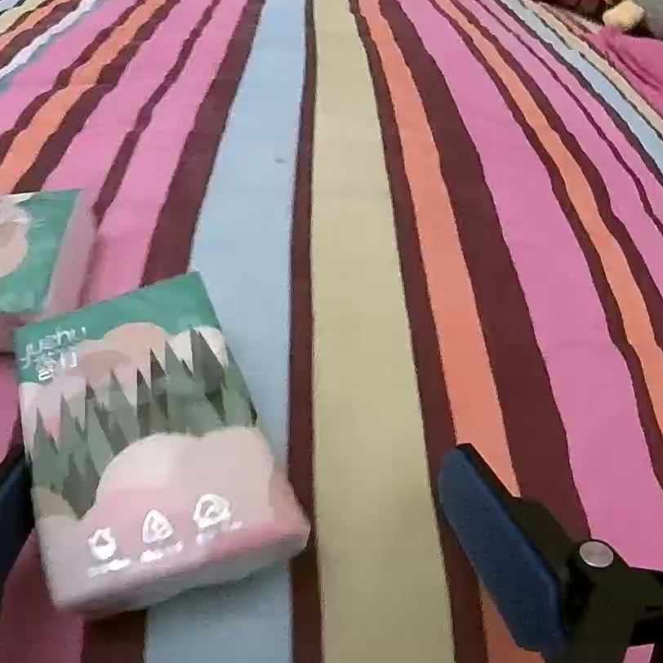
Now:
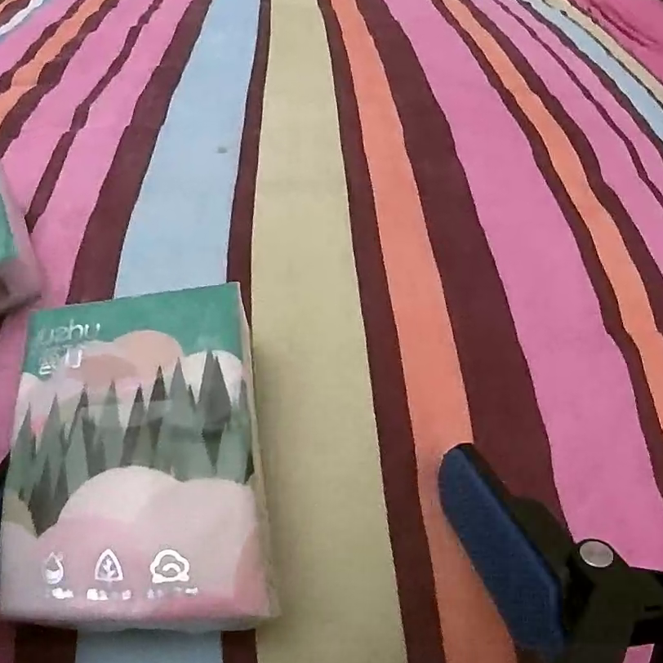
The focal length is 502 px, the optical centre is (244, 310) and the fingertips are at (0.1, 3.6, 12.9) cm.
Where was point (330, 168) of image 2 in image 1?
[376, 183]
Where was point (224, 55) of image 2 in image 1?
[275, 73]
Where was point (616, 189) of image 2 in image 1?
[624, 220]
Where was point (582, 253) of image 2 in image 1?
[592, 274]
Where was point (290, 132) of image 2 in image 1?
[340, 148]
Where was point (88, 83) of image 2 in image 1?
[147, 88]
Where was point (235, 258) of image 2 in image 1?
[297, 255]
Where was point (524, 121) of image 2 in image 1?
[544, 154]
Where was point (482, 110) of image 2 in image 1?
[508, 143]
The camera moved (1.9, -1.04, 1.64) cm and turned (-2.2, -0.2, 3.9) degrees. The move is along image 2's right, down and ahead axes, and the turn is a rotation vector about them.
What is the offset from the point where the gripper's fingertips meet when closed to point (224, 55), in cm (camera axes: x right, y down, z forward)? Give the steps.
In image 1: (275, 73)
Lens distortion: too large to triangulate
Depth by eye ≈ 23.2 cm
Right of the camera ≈ -1.1 cm
Down from the camera ≈ -13.0 cm
Offset = (right, down, depth) - fingertips = (-1.1, -13.0, 23.2) - (0.1, 3.6, 12.9) = (-1.2, -16.6, 10.3) cm
Is that point where the fingertips would close? no
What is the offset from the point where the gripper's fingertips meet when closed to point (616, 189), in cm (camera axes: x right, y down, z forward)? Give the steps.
In image 1: (624, 220)
Lens distortion: too large to triangulate
Depth by eye ≈ 17.2 cm
Right of the camera ≈ 16.5 cm
Down from the camera ≈ -5.4 cm
Offset = (right, down, depth) - fingertips = (16.5, -5.4, 17.2) - (0.1, 3.6, 12.9) = (16.4, -9.0, 4.3) cm
Is that point where the fingertips would close? no
